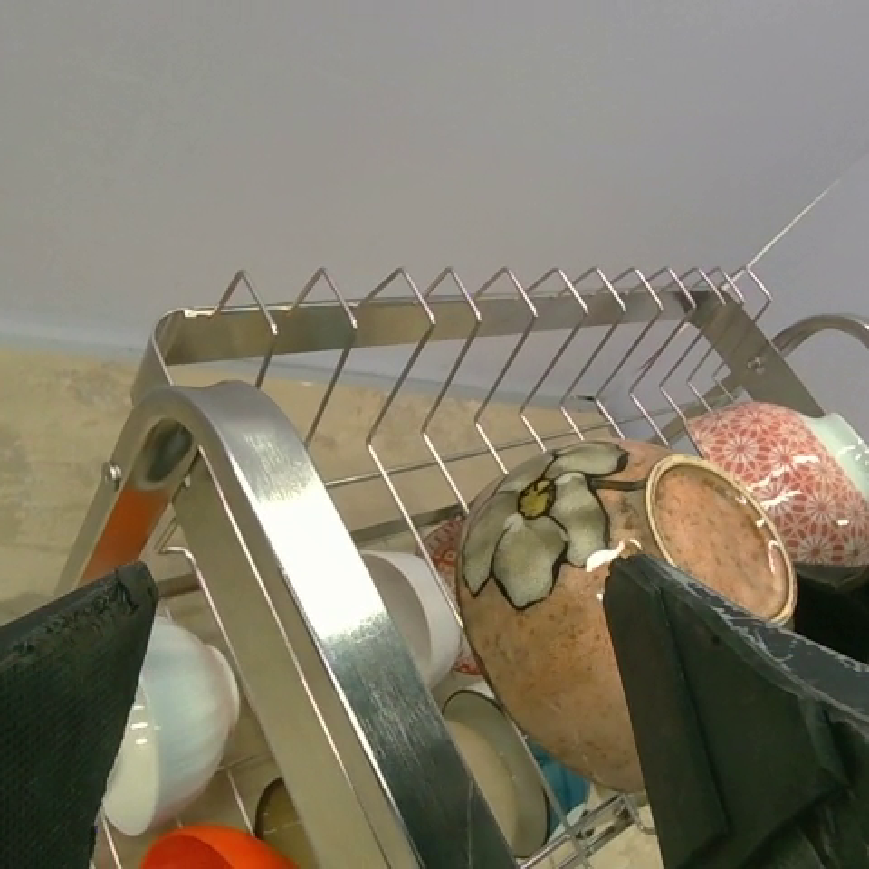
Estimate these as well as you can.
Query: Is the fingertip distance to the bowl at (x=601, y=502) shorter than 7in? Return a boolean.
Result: True
